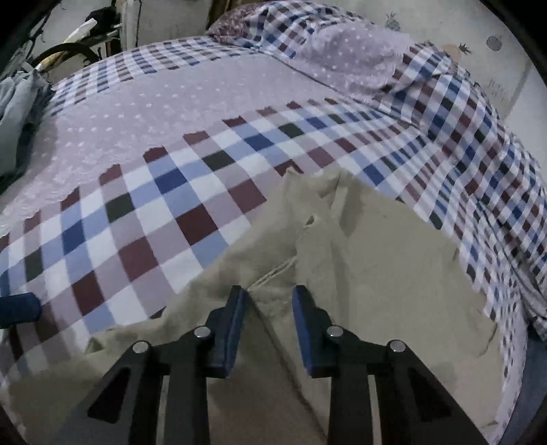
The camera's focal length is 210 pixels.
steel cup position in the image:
Not in frame
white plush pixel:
Not in frame
khaki garment pixel:
column 369, row 267
